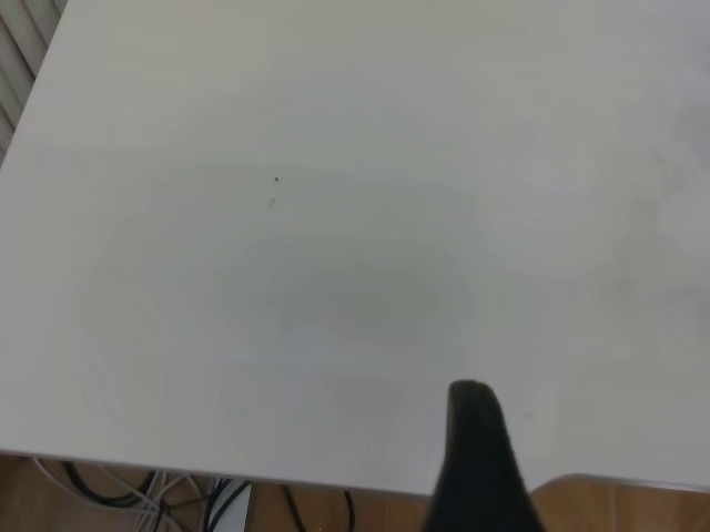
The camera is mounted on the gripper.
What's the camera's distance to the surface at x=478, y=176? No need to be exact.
Around 0.56 m.
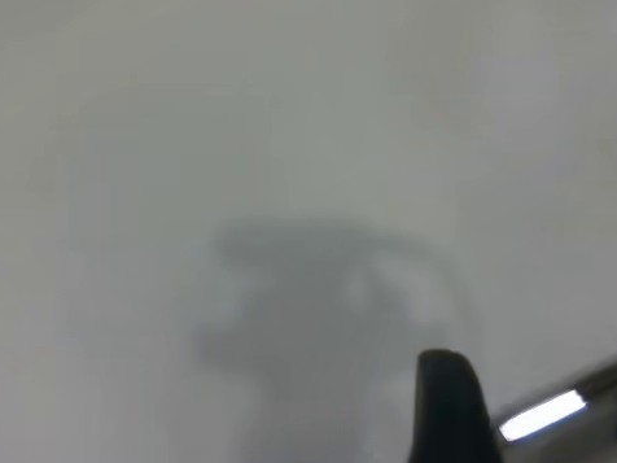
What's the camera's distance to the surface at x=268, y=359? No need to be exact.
Around 0.56 m.
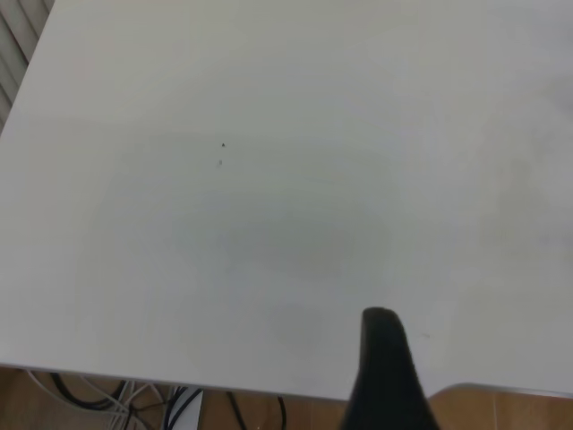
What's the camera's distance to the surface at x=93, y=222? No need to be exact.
Around 0.52 m.
